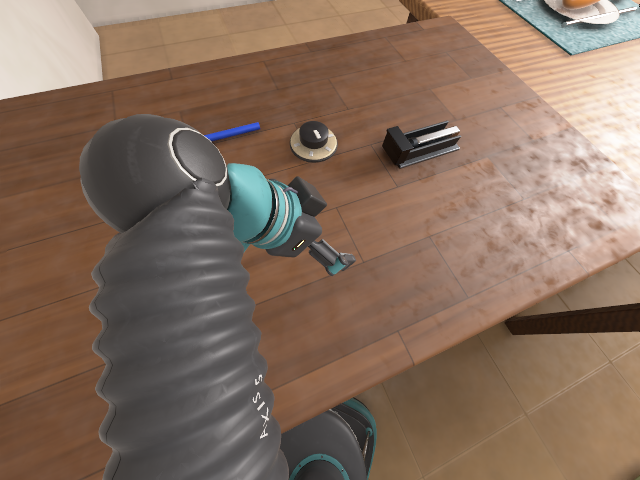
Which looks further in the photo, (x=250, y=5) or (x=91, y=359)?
(x=250, y=5)

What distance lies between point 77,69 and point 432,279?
2395mm

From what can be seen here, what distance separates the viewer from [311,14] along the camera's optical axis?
230.6cm

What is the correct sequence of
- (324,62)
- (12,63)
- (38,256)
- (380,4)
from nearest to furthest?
(38,256) < (324,62) < (12,63) < (380,4)

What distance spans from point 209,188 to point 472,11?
1.400 meters

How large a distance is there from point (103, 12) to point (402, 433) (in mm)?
3714

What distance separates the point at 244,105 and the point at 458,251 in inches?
23.98

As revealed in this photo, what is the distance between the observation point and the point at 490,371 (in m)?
1.120

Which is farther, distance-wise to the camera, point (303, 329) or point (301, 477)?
point (301, 477)

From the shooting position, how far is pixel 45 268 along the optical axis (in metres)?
0.415

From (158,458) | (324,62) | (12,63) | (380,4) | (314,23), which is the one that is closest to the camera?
(158,458)

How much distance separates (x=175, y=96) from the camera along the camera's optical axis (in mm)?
601

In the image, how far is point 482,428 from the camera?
102.9 centimetres

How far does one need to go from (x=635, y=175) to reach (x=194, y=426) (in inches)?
43.12

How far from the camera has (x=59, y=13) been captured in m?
1.542

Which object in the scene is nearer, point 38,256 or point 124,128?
point 124,128

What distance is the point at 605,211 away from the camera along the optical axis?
51.6cm

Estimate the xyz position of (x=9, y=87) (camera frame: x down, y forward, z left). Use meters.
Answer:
(-0.636, 0.976, 1.294)

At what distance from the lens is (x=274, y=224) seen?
0.205 metres

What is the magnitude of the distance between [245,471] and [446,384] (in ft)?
4.261

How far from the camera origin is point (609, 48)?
2.918ft

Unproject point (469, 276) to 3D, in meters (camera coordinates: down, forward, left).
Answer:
(0.069, 0.443, -0.283)

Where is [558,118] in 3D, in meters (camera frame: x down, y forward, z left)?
(-0.327, 0.630, -0.642)
